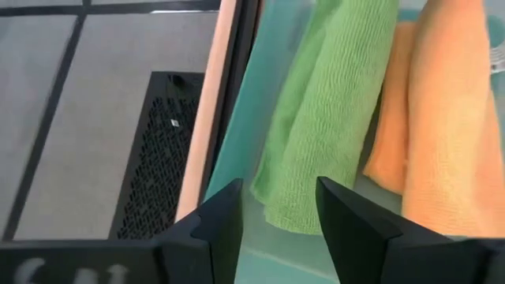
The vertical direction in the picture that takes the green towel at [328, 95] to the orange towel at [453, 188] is down.
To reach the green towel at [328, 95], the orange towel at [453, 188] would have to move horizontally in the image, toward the left.
